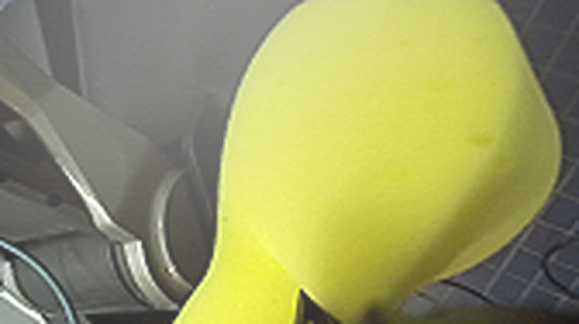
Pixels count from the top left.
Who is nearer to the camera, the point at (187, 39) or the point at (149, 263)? the point at (149, 263)
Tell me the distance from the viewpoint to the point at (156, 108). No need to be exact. about 13 inches
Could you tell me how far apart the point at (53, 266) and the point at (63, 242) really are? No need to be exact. about 1 inch
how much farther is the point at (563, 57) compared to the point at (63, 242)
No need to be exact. about 7 inches
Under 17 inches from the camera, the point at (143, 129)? yes
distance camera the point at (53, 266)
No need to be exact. about 9 inches
